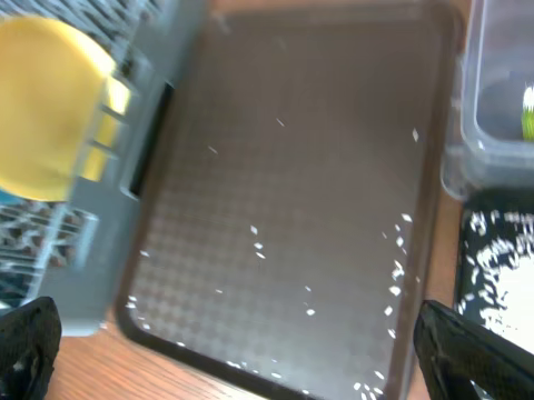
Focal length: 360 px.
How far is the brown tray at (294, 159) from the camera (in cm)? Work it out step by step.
Physical size ≈ 30.9 cm
Edge pixels: (150, 166), (434, 212)
Size in the image = sqrt((434 - 150)^2 + (212 - 166)^2) = 288 px
Depth = focal length * physical size / size in the image = 360 * 30.9 / 288 = 38.6 cm
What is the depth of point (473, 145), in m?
0.220
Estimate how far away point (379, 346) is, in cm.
29.5
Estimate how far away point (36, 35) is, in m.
0.357
